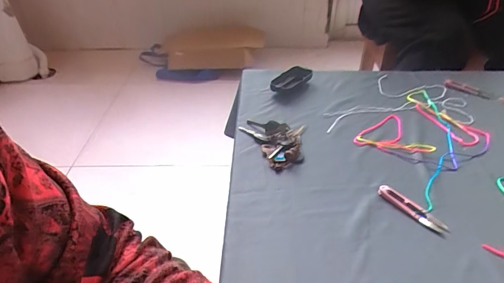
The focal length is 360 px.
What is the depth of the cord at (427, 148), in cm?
63.0
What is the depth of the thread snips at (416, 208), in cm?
49.5
